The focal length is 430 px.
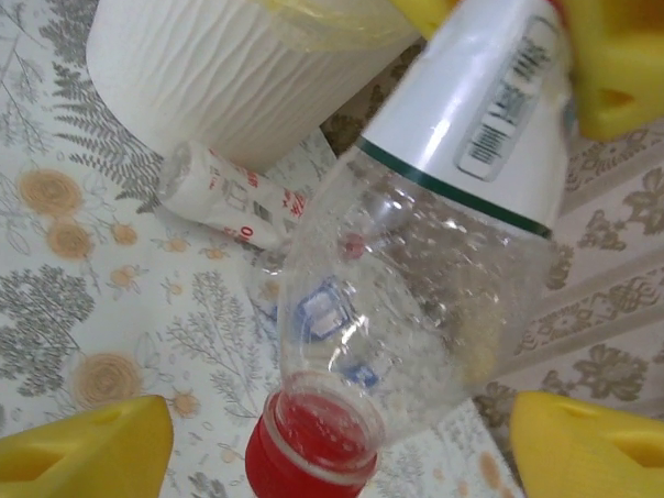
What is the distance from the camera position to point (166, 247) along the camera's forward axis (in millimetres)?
358

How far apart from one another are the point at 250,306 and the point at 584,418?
1.091ft

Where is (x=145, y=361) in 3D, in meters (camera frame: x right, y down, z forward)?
(-0.131, 0.079, 0.301)

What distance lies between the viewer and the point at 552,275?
1.604ft

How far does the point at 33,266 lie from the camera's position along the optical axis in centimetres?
28.3

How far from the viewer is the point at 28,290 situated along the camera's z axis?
0.273m

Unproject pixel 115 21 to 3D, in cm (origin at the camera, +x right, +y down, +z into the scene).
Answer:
(-16.2, -17.0, 32.0)

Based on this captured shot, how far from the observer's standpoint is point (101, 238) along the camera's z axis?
1.062 feet

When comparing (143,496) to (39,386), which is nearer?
(143,496)

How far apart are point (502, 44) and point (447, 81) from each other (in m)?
0.011

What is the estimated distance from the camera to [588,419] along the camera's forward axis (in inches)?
2.95

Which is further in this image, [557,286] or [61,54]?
[557,286]

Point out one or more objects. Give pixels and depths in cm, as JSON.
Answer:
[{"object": "bin", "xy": [190, 65], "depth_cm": 32.9}, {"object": "loose bottle", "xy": [217, 191], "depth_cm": 36.0}]

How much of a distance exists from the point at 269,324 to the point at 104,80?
0.257 metres

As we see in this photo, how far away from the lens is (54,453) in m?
0.071

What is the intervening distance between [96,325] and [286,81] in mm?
226

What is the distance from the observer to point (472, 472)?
18.79 inches
